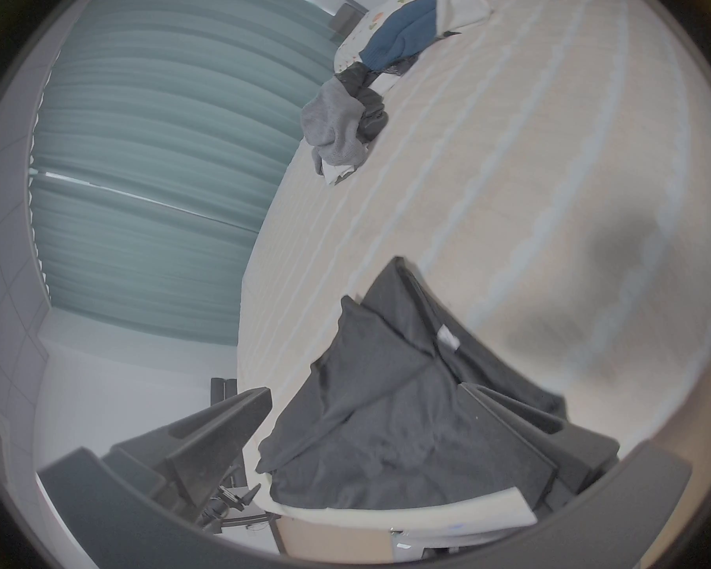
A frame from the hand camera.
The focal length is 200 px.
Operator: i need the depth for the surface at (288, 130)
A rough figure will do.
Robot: Approx. 1.2 m.
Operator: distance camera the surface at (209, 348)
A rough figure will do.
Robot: Approx. 2.1 m.
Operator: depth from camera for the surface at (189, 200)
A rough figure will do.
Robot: Approx. 1.2 m.
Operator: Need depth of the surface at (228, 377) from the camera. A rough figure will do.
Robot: Approx. 2.0 m.
